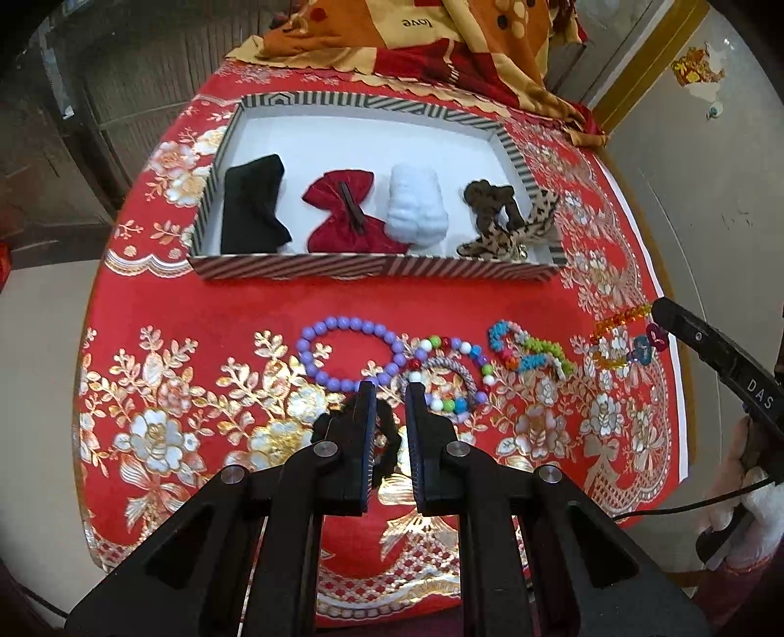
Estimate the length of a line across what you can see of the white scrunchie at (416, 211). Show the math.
Real span ≈ 4.8 cm
Edges: (387, 205), (447, 212)
Apparent span = √((447 − 387)² + (212 − 205)²) = 60 px
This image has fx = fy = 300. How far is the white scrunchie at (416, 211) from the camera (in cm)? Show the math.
Distance = focal length × real span ÷ apparent span = 300 × 4.8 ÷ 60 = 24.0 cm
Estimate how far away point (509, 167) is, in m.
0.323
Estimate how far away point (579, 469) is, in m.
0.228
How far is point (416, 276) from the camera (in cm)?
25.2
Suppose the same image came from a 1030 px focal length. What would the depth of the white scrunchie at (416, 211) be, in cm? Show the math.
Distance = focal length × real span ÷ apparent span = 1030 × 4.8 ÷ 60 = 82.4 cm
